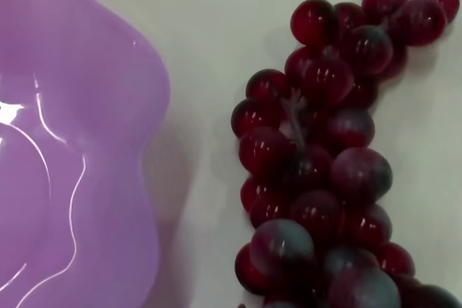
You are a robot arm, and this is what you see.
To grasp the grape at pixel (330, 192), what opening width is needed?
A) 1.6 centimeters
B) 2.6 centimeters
A)
